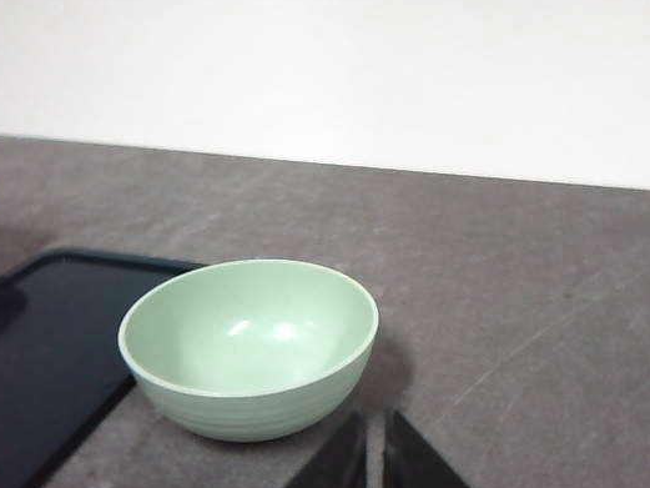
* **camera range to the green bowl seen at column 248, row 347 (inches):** 14.7
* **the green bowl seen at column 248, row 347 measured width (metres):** 0.123
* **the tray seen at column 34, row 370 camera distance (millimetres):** 345
